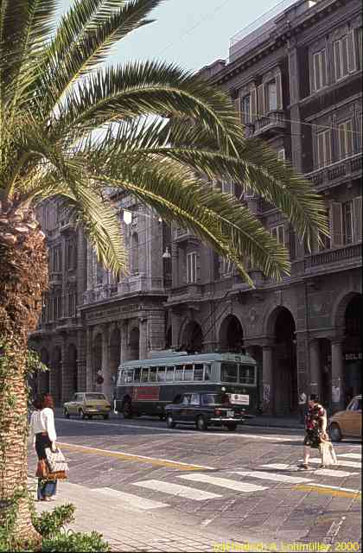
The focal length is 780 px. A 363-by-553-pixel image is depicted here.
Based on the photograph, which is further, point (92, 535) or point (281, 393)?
point (281, 393)

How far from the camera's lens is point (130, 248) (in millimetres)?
53562

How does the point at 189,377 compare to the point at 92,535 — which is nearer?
the point at 92,535

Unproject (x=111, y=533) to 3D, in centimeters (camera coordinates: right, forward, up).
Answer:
(-83, 927, -307)

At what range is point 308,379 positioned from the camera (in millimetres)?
34469

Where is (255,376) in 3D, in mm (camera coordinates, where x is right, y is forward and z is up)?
(3049, 32000, -4118)

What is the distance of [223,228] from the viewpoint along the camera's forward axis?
9.81m

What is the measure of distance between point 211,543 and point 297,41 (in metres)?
30.9

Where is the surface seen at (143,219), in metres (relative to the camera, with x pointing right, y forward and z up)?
(-2.54, 51.28, 3.74)

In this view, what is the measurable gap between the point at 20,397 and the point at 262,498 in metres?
5.65

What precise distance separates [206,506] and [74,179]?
6.57 m

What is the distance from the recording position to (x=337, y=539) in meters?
9.27

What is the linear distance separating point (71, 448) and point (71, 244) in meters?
42.4

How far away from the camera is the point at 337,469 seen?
15.5 metres

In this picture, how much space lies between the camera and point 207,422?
28.5 meters

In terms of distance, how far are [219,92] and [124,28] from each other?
4.86 ft

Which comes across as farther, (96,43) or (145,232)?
(145,232)

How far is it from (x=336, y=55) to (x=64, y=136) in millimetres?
26319

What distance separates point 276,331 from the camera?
39.6 m

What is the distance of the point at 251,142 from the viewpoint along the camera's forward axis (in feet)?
30.4

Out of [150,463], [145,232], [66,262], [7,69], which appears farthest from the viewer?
[66,262]

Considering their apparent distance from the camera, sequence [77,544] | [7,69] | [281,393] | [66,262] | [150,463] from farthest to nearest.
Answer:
[66,262]
[281,393]
[150,463]
[7,69]
[77,544]

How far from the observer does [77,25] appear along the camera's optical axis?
923cm
